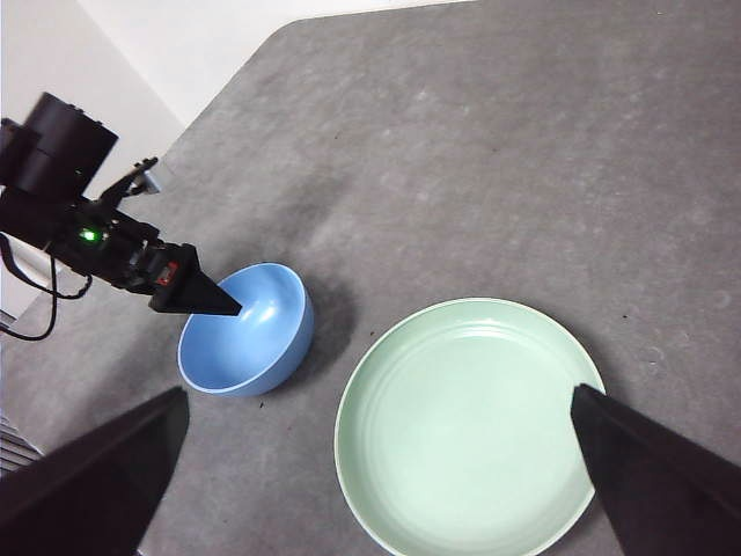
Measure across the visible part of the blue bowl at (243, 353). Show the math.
Physical span ≈ 12.8 cm
Edge pixels: (200, 389), (299, 279)
Apparent span = √((299 - 200)² + (389 - 279)²) = 148 px
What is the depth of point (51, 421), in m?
0.58
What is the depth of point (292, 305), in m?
0.51
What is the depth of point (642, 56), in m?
0.54
